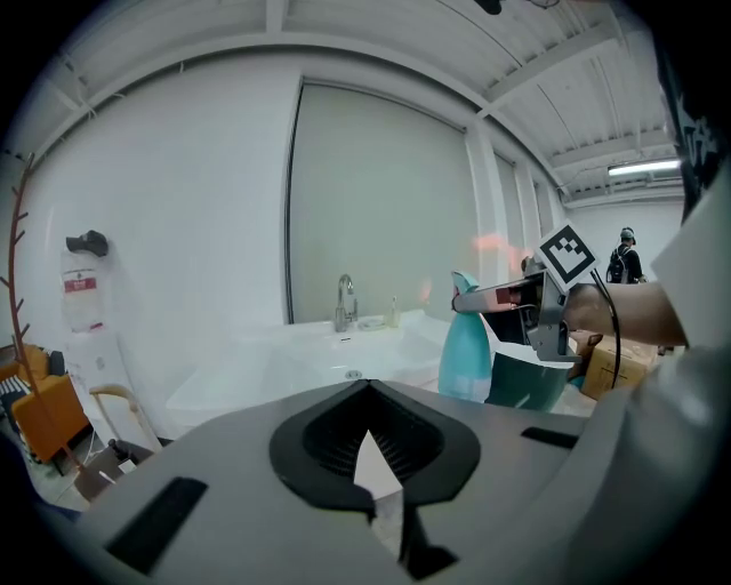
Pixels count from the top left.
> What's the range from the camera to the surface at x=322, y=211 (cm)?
Roughly 90.0 cm.
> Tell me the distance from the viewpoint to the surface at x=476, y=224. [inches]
It's about 53.8 in away.
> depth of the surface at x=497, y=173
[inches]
It's about 48.8 in away.
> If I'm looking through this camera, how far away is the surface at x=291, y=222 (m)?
The depth is 0.847 m.
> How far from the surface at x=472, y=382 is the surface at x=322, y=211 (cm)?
My estimate is 98.6 cm.
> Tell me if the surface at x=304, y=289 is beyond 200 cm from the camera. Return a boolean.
False
